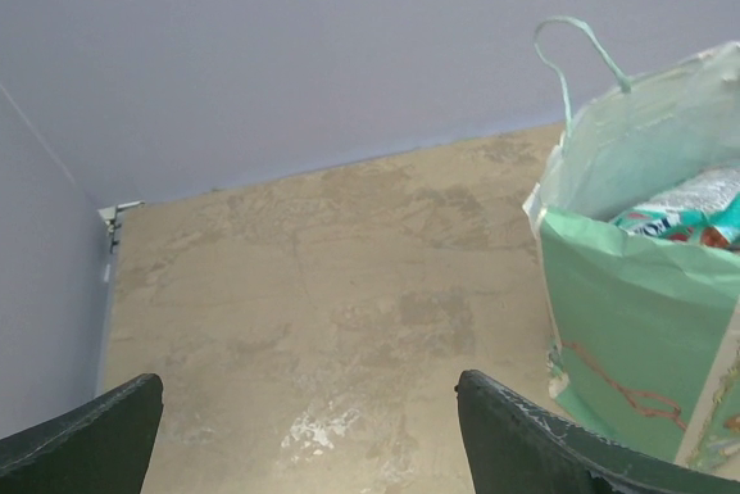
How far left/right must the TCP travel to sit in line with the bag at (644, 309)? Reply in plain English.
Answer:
With respect to the gripper tips, the lateral displacement of the bag at (644, 309) is 18.4 cm right.
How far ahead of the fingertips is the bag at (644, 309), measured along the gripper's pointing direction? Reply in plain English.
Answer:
In the gripper's forward direction, the gap from the tips to the bag at (644, 309) measures 10.2 cm.
